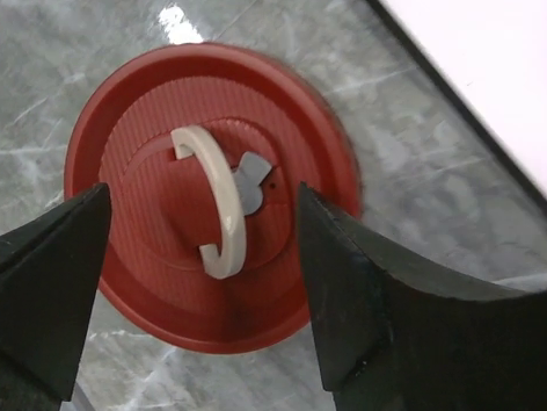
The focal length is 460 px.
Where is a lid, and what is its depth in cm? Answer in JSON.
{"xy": [203, 135], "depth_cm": 14.9}
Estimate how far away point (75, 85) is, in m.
0.202
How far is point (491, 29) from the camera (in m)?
0.127
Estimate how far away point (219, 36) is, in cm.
17.6
